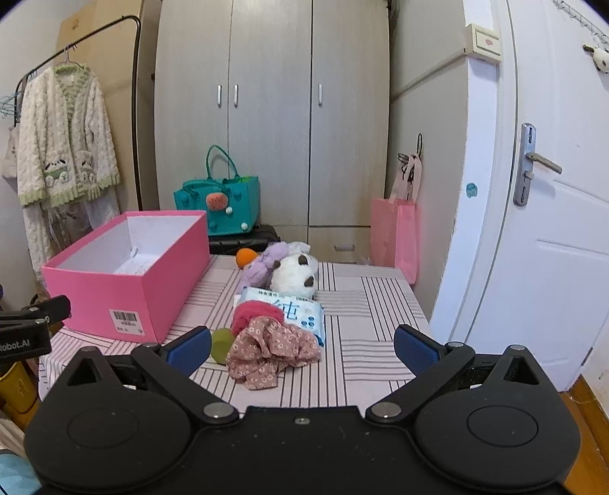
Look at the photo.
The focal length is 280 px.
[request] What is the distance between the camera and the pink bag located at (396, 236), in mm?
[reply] 855 millimeters.
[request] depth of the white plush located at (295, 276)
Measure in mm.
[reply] 433 millimeters.
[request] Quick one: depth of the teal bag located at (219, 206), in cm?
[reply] 101.7 centimeters.
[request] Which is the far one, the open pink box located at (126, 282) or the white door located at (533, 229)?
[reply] The white door.
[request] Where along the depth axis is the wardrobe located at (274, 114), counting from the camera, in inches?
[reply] 42.5 inches.
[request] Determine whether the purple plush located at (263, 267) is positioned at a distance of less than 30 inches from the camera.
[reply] Yes.
